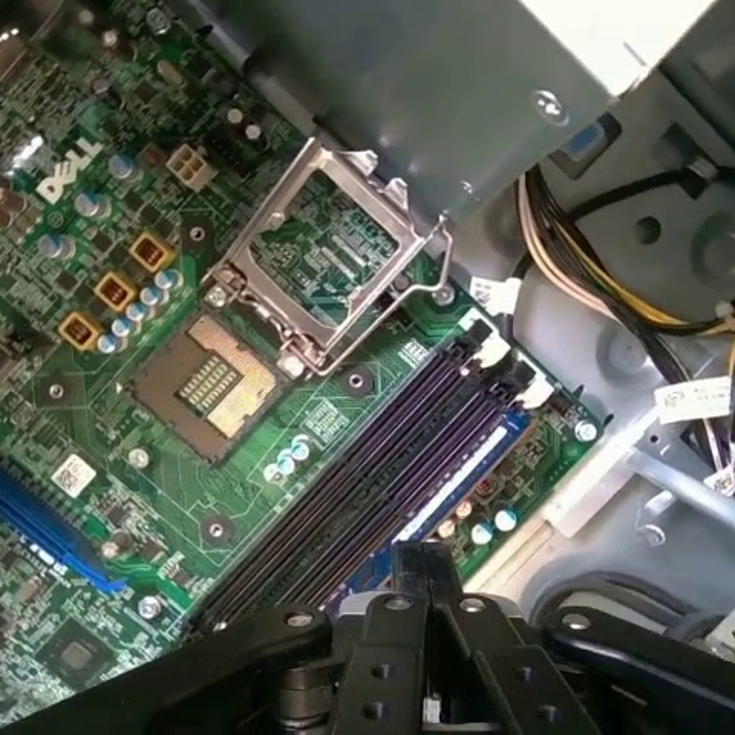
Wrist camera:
[request] Is the square processor socket @ <202, 383> too wide for the fingers, given they open to 1.7 centimetres? Answer yes or no.
[reply] yes
[request] On the image's horizontal axis, does the green motherboard @ <46, 302> fall left or right of the square processor socket @ <202, 383>?
[reply] left
[request] Consider the green motherboard @ <46, 302>. Is the metal bracket @ <319, 343> to its right or its left in the image?
[reply] right
